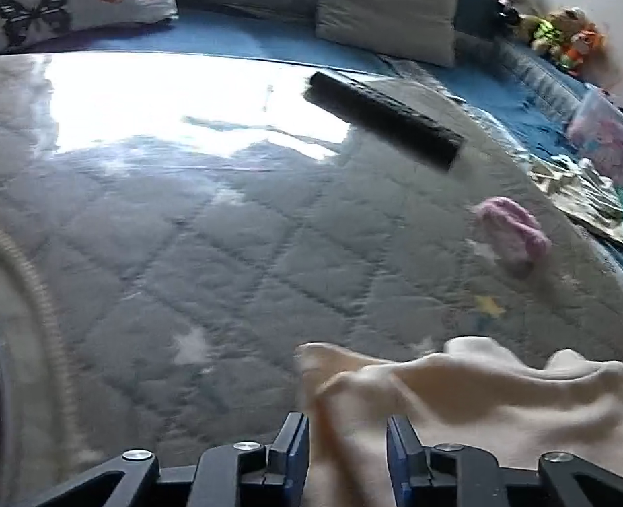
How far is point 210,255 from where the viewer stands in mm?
283

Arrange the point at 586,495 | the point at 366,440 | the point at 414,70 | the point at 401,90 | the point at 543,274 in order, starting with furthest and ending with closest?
the point at 414,70 > the point at 401,90 > the point at 543,274 > the point at 366,440 > the point at 586,495

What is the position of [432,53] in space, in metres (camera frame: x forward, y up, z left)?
(1.801, 0.783, -0.451)

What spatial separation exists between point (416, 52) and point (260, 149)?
1.62 m

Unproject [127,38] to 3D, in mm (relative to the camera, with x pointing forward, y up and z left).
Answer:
(1197, 580, 497)

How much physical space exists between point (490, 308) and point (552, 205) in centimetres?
22.2

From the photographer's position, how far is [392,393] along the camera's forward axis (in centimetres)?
20.2

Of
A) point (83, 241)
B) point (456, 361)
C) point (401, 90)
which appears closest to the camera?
point (456, 361)

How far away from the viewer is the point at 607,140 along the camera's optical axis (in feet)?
4.90

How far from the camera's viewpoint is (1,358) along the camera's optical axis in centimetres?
19.2

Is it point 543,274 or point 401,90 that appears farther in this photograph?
point 401,90

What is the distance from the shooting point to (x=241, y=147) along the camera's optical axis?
1.217ft

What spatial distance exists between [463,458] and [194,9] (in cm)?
170.5

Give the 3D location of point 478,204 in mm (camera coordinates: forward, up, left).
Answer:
(429, 45, -147)

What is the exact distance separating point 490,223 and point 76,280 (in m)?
0.32

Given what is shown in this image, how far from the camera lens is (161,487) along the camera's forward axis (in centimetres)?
8.8

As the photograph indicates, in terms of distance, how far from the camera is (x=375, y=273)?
0.32m

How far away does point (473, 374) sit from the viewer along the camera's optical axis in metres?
0.22

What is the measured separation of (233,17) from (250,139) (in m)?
1.38

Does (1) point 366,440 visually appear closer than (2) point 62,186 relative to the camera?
Yes

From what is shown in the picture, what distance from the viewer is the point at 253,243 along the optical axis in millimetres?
301

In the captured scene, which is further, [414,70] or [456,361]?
[414,70]
